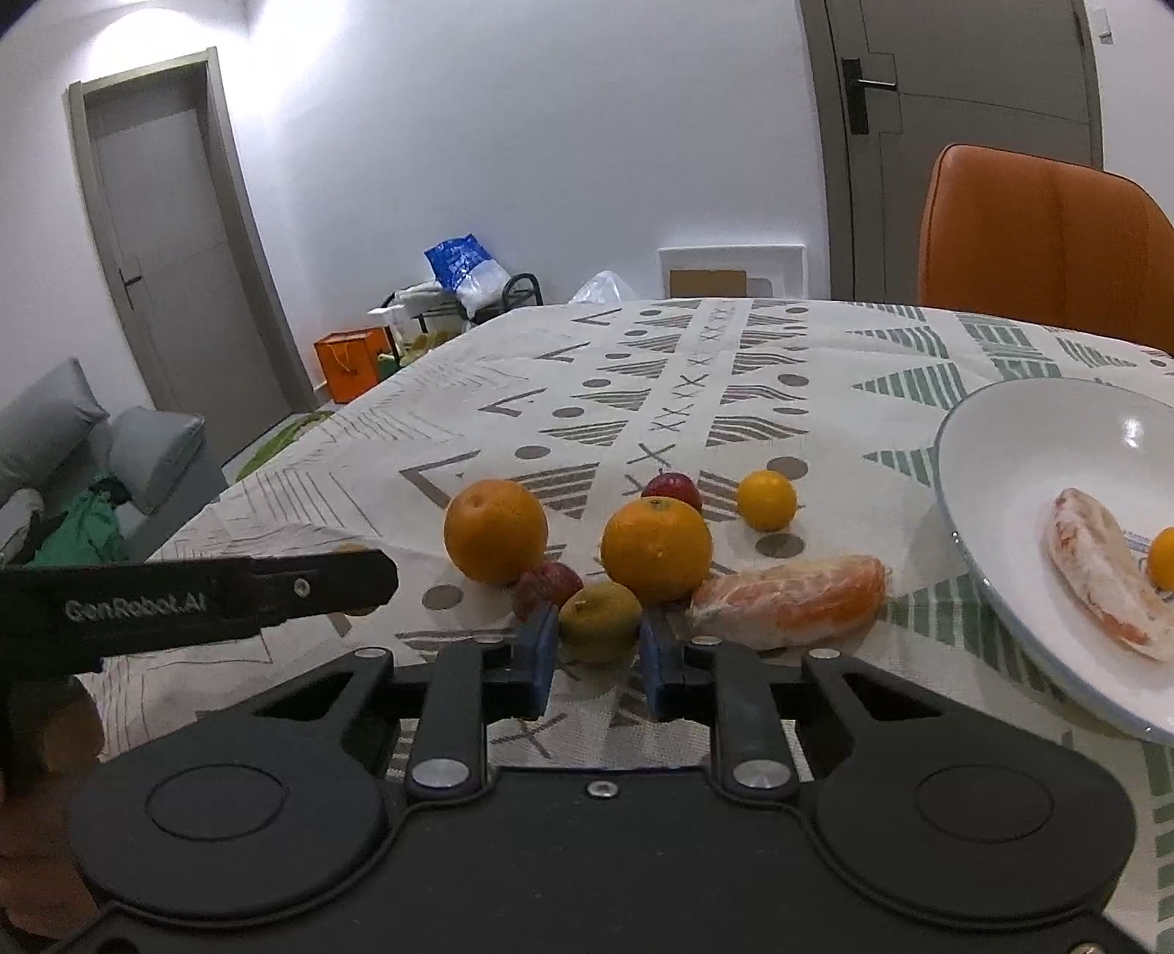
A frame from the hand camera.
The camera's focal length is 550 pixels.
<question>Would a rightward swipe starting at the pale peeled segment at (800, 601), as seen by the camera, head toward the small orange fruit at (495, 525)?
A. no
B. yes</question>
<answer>A</answer>
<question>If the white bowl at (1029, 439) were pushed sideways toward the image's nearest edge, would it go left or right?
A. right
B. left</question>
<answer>A</answer>
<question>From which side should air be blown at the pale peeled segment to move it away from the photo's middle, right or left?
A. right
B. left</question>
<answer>B</answer>
